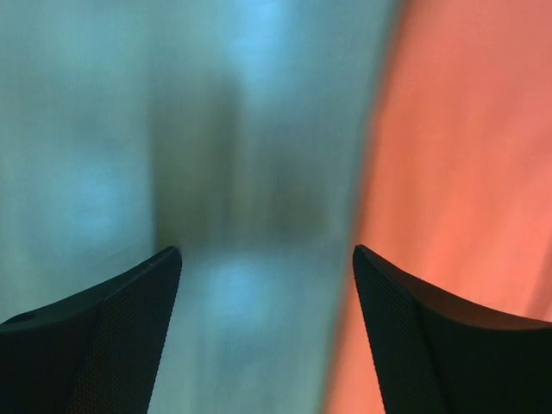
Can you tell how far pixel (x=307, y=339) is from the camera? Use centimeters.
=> About 18.0 centimeters.
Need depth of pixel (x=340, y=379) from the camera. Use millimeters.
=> Its depth is about 191 millimeters.
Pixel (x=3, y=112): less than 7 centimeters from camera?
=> No
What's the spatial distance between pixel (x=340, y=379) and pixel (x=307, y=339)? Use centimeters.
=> It comes to 3.5 centimeters.
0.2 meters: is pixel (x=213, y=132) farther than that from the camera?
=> No
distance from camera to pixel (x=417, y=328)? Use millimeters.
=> The depth is 80 millimeters.
